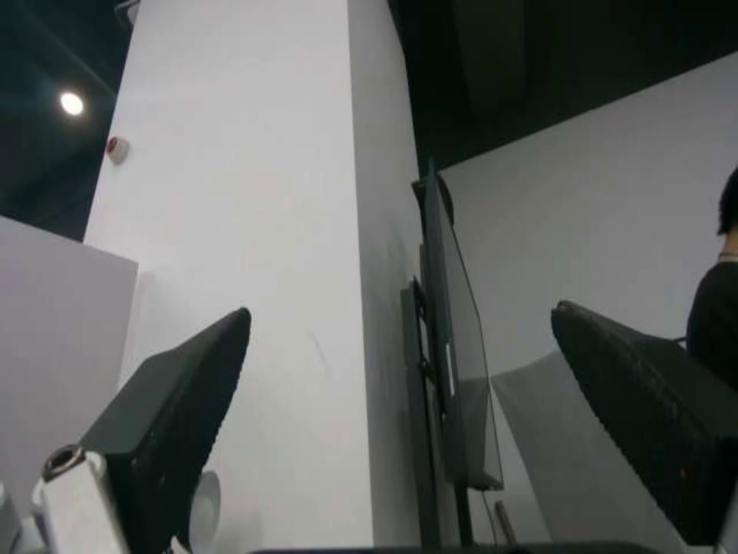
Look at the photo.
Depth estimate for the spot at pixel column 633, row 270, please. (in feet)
7.8 feet
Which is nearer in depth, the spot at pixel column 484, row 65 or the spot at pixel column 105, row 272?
the spot at pixel column 105, row 272
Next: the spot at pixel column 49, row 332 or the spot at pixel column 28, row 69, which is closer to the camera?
the spot at pixel column 49, row 332
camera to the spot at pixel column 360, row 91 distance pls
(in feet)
4.0 feet
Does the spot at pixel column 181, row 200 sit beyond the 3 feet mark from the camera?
yes
